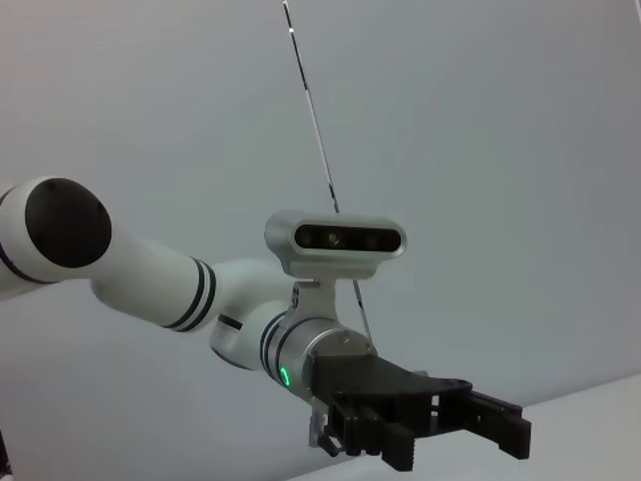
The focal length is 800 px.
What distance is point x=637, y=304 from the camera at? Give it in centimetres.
93.1 cm.
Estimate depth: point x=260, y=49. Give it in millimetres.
868 mm.
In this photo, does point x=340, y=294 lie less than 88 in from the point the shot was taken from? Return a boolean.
True
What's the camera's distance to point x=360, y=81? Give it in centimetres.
88.4 cm.
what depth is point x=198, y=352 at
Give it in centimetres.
88.4 cm.
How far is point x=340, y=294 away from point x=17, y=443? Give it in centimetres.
37.1 cm.
